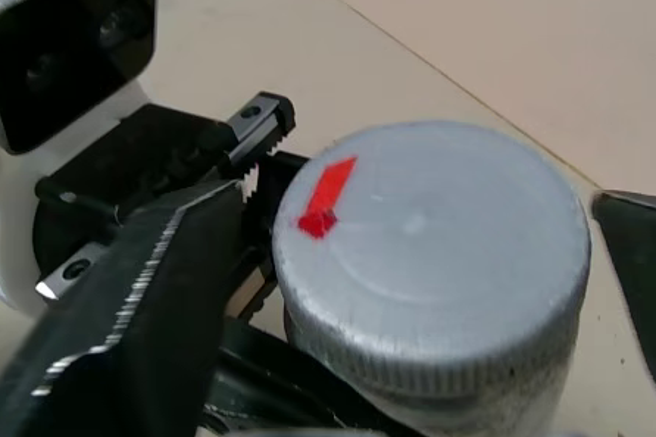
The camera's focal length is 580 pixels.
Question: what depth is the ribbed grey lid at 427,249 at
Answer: Roughly 0.083 meters

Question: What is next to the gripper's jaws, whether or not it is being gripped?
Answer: A round container with a grey lid

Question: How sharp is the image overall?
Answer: Slightly soft and blurry

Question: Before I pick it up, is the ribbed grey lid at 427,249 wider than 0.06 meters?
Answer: No

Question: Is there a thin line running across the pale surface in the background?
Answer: Yes, a thin brownish line runs diagonally across the pale surface.

